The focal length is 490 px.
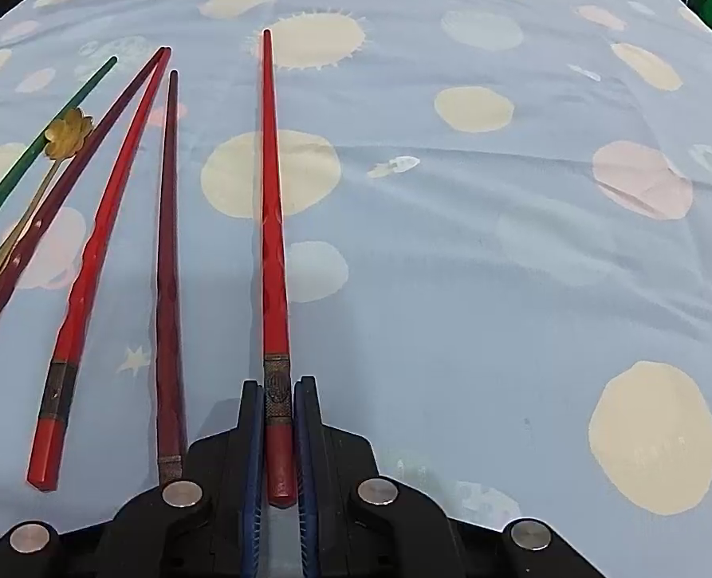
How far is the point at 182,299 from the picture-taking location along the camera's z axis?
0.482 feet

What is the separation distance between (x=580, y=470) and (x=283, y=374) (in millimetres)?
84

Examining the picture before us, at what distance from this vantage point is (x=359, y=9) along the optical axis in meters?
0.261

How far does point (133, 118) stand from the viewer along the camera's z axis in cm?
20.7

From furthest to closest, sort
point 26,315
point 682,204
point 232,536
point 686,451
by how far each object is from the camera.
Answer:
point 682,204 → point 26,315 → point 686,451 → point 232,536

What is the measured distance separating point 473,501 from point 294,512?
44 mm

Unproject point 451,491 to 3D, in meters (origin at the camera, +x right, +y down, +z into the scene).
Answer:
(0.025, 0.050, 0.114)

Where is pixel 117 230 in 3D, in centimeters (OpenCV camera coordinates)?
(-8.6, -2.1, 16.4)

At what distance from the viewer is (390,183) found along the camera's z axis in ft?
0.570

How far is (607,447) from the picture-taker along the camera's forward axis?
117mm

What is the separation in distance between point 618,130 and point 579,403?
5.26 inches

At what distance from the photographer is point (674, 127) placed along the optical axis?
7.76 inches

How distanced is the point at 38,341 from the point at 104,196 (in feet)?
0.202

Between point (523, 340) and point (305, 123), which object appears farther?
point (305, 123)

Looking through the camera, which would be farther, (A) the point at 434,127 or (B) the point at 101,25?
(B) the point at 101,25

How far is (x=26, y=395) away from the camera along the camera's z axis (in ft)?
0.414

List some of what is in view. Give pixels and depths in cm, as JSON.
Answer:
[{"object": "table", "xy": [556, 218], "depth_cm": 16.3}]

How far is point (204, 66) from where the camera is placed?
229 mm
